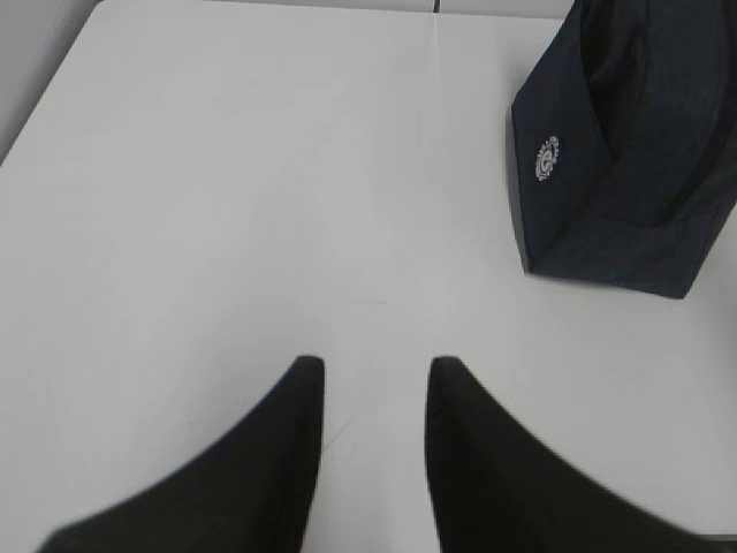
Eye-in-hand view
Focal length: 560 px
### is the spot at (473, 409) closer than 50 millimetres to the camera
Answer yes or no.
No

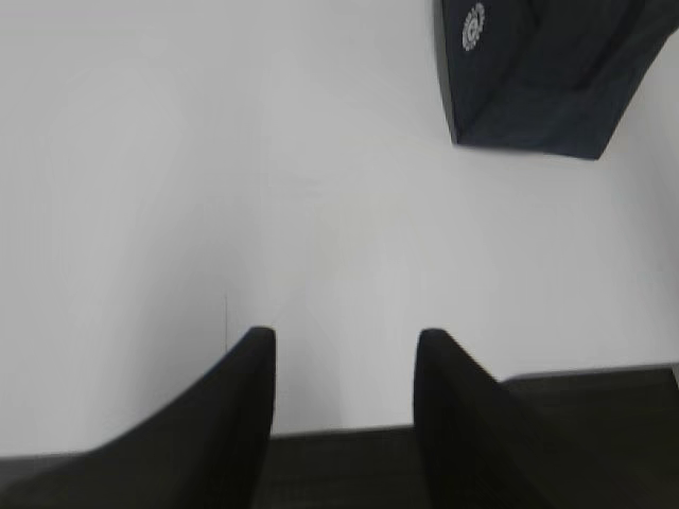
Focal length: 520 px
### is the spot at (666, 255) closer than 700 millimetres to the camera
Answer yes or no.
Yes

